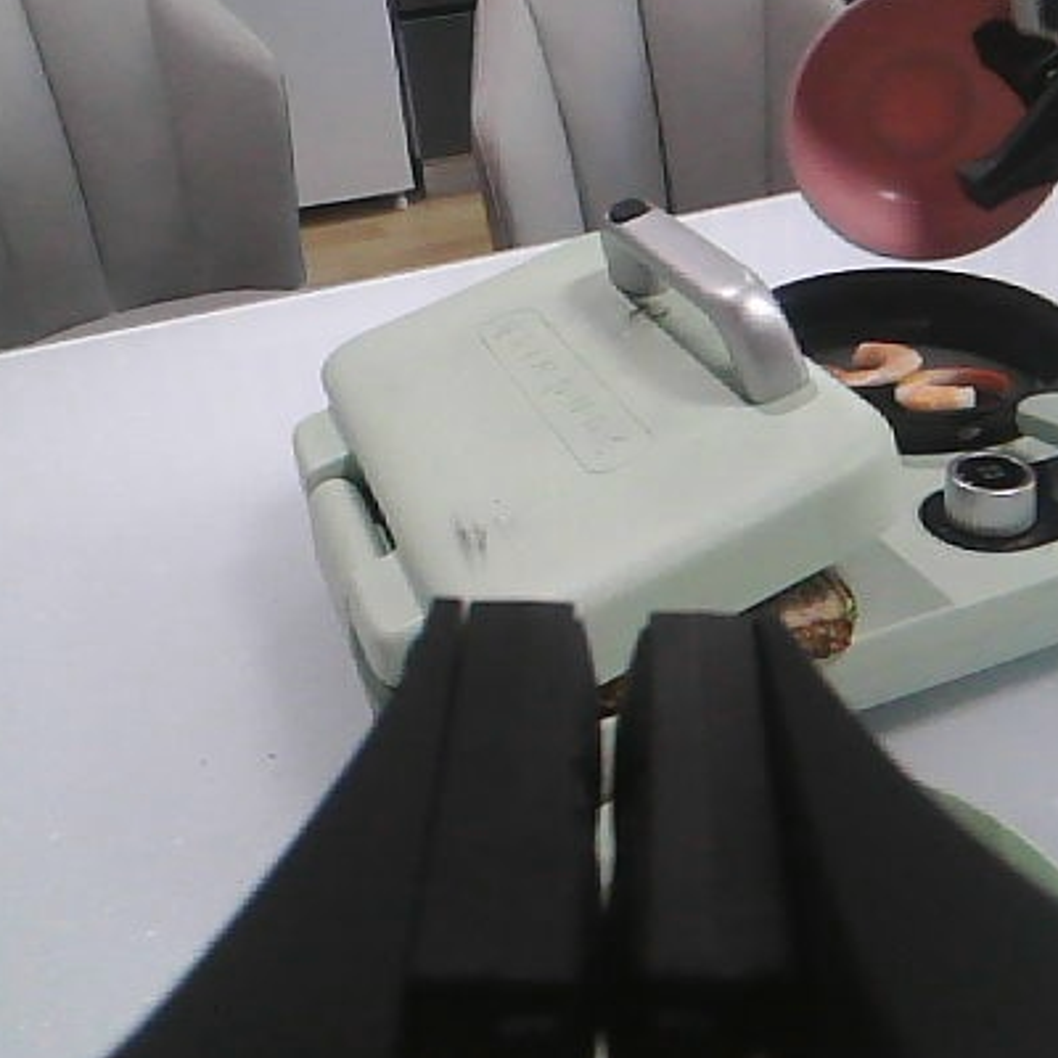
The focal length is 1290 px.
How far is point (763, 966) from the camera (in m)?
0.076
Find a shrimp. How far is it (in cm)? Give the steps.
Pixel: (942, 387)
Edges: (895, 390), (1011, 390)
Size in pixels = 1011 - 895 = 116 px
Actual size: about 5.3 cm
Depth = focal length * actual size / size in pixels = 1290 * 5.3 / 116 = 58.9 cm
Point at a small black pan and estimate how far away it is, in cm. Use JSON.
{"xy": [961, 321], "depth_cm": 66.0}
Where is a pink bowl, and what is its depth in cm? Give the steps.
Pixel: (895, 99)
Edges: (790, 148), (1017, 98)
Size in pixels = sqrt((1017 - 790)^2 + (148 - 98)^2) = 232 px
Actual size: about 10.5 cm
Depth = focal length * actual size / size in pixels = 1290 * 10.5 / 232 = 58.4 cm
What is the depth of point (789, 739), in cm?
9.1
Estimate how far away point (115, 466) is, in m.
0.717
